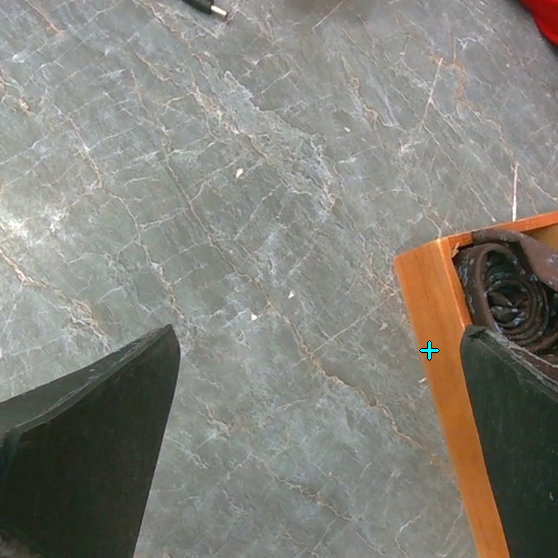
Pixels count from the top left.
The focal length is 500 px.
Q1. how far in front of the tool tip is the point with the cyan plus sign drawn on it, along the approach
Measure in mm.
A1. 69 mm

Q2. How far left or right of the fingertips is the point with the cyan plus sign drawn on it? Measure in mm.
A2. right by 62 mm

